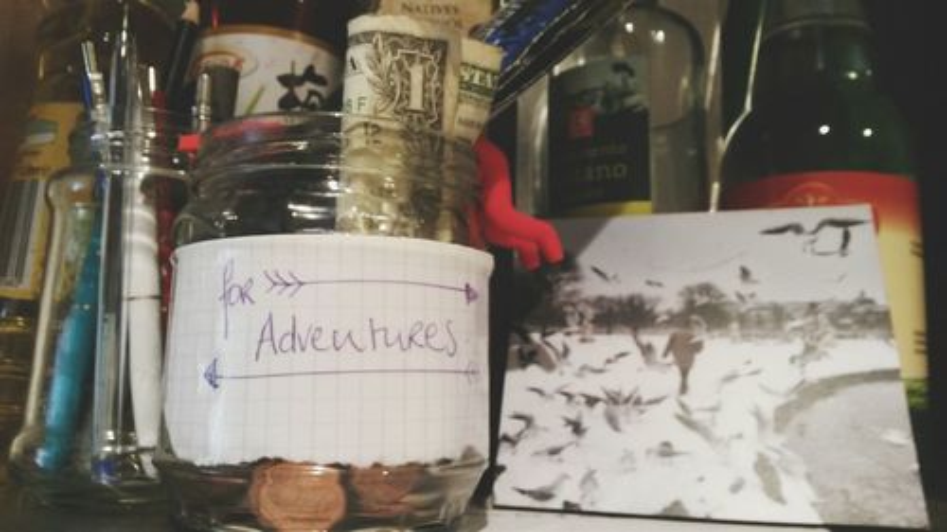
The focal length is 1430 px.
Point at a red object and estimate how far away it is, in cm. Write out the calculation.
Location: (510, 218)
Edge pixels: (474, 144), (540, 264)
Size in pixels = √((540 - 474)² + (264 - 144)²) = 137 px
True size ≈ 4.4 cm
Depth = focal length · true size / size in pixels = 1430 · 4.4 / 137 = 45.9 cm
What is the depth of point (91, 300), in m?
0.46
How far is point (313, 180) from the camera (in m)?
0.43
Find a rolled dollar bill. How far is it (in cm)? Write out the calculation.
Location: (396, 124)
Edge pixels: (385, 233), (406, 17)
Size in pixels = √((406 - 385)² + (233 - 17)²) = 217 px
True size ≈ 6.5 cm
Depth = focal length · true size / size in pixels = 1430 · 6.5 / 217 = 42.8 cm
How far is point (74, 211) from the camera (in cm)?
47.7
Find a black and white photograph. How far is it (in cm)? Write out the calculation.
Location: (711, 373)
Edge pixels: (506, 373), (900, 377)
Size in pixels = √((900 - 506)² + (377 - 373)²) = 394 px
True size ≈ 12.9 cm
Depth = focal length · true size / size in pixels = 1430 · 12.9 / 394 = 46.8 cm
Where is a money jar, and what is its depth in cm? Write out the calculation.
Location: (326, 328)
Edge pixels: (315, 529), (341, 116)
Size in pixels = √((341 - 315)² + (529 - 116)²) = 414 px
True size ≈ 11.8 cm
Depth = focal length · true size / size in pixels = 1430 · 11.8 / 414 = 40.8 cm
